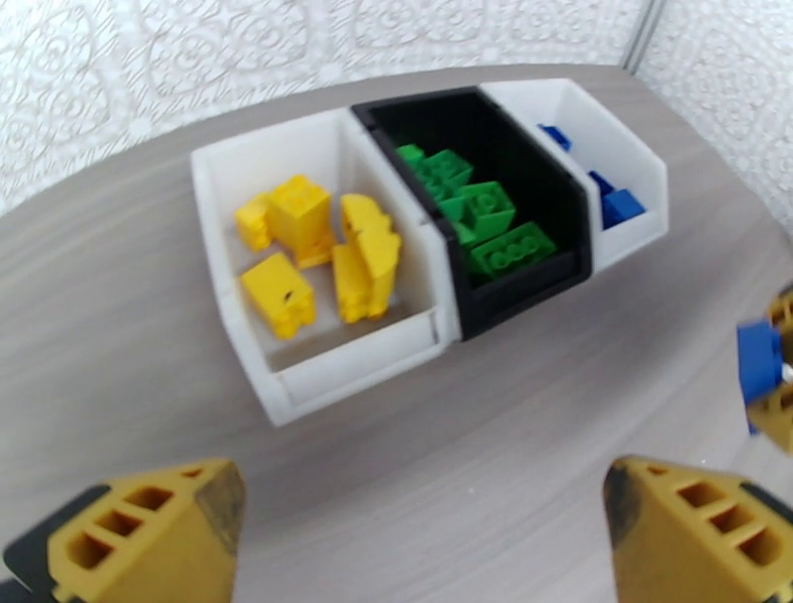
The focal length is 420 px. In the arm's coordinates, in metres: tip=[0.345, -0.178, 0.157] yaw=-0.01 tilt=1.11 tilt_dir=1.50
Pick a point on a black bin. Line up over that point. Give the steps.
Black bin: at (525, 297)
Where the gripper would land: (382, 523)
Offset right in the image ≈ 0.086 m
Offset up in the image ≈ 0.137 m
Image right, in the arm's axes = (cos(yaw), sin(yaw)) = (cos(-0.01), sin(-0.01)) = (1.000, -0.010)
Image up, in the arm's axes = (-sin(yaw), cos(yaw)) = (0.010, 1.000)
Move = offset right · image right + offset up · image up = 0.086 · (1.000, -0.010) + 0.137 · (0.010, 1.000) = (0.087, 0.136) m
New position = tip + move = (0.345, -0.178) + (0.087, 0.136) = (0.432, -0.042) m
Length of the move = √(0.087² + 0.136²) = 0.161 m
Lined up before moving (within 0.02 m)? 0.161 ≥ 0.02, so no
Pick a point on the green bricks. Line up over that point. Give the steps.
Green bricks: at (497, 213)
Where the gripper would land: (382, 523)
Offset right in the image ≈ 0.076 m
Offset up in the image ≈ 0.213 m
Image right, in the arm's axes = (cos(yaw), sin(yaw)) = (cos(-0.01), sin(-0.01)) = (1.000, -0.010)
Image up, in the arm's axes = (-sin(yaw), cos(yaw)) = (0.010, 1.000)
Move = offset right · image right + offset up · image up = 0.076 · (1.000, -0.010) + 0.213 · (0.010, 1.000) = (0.078, 0.212) m
New position = tip + move = (0.345, -0.178) + (0.078, 0.212) = (0.423, 0.034) m
Length of the move = √(0.078² + 0.212²) = 0.226 m
Lined up before moving (within 0.02 m)? 0.226 ≥ 0.02, so no
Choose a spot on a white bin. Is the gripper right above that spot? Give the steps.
White bin: at (630, 238)
Where the gripper would land: (382, 523)
Offset right in the image ≈ 0.190 m
Offset up in the image ≈ 0.198 m
Image right, in the arm's axes = (cos(yaw), sin(yaw)) = (cos(-0.01), sin(-0.01)) = (1.000, -0.010)
Image up, in the arm's axes = (-sin(yaw), cos(yaw)) = (0.010, 1.000)
Move = offset right · image right + offset up · image up = 0.190 · (1.000, -0.010) + 0.198 · (0.010, 1.000) = (0.192, 0.196) m
New position = tip + move = (0.345, -0.178) + (0.192, 0.196) = (0.537, 0.018) m
Length of the move = √(0.192² + 0.196²) = 0.274 m
Lined up (within 0.02 m)? 0.274 ≥ 0.02, so no
